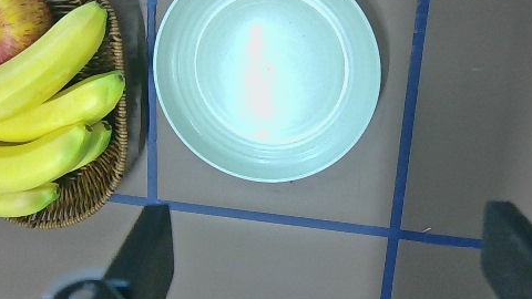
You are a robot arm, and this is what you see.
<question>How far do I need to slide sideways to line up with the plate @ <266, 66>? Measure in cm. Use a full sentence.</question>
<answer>The lateral shift required before the jaws line up with the plate @ <266, 66> is 3.8 cm to the left.</answer>
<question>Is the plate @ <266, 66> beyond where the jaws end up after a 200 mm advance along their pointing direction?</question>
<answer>Yep</answer>
